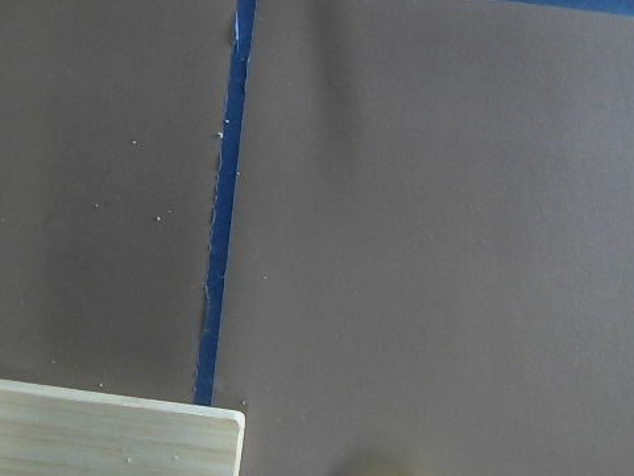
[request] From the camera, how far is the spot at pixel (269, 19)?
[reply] 33.6 centimeters
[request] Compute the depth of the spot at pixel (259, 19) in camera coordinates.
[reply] 33.6 centimeters
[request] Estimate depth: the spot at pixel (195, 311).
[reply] 33.6 centimeters
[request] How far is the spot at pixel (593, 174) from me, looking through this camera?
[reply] 32.8 centimeters
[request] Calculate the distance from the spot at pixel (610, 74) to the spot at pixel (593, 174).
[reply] 5.6 centimeters
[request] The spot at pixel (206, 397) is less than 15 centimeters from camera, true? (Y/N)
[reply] N
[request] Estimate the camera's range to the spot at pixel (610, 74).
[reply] 32.7 centimeters
